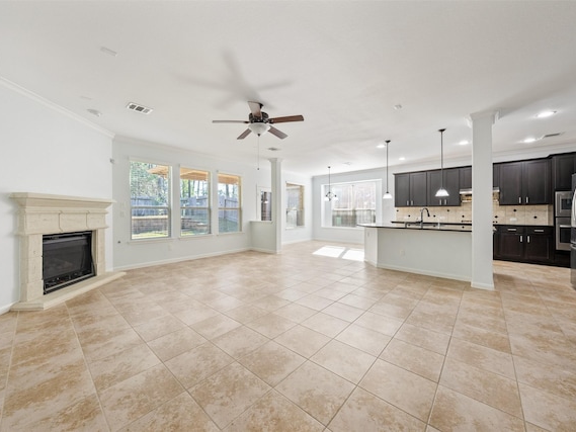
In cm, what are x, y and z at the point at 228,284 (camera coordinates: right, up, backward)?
(-108, -122, -417)

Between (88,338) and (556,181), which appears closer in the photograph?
(88,338)

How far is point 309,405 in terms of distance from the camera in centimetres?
160

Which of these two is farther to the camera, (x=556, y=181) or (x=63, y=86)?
(x=556, y=181)

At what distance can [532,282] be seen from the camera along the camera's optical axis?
175 inches

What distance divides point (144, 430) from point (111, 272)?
4228 mm

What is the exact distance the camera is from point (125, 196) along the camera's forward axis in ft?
16.4

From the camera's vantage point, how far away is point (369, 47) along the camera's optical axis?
235 cm

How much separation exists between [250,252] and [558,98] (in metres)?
6.89

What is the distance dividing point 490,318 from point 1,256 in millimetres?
6144

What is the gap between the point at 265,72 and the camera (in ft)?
8.86

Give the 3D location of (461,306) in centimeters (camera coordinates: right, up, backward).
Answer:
(235, -123, -335)

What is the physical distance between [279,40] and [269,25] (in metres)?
0.20

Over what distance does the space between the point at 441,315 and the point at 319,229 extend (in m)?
7.35

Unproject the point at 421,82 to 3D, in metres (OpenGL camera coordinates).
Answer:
(1.65, 1.66, -3.03)

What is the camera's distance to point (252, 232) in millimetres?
7830

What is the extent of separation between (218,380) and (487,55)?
3.96 m

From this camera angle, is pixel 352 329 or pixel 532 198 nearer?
pixel 352 329

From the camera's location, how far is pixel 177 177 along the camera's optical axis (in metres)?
5.84

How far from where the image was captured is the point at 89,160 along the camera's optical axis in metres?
4.20

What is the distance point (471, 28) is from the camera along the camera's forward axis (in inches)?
85.0

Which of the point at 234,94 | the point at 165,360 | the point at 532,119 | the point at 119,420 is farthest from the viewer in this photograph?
the point at 532,119

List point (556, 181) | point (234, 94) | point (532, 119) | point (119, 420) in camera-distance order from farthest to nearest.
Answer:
point (556, 181)
point (532, 119)
point (234, 94)
point (119, 420)
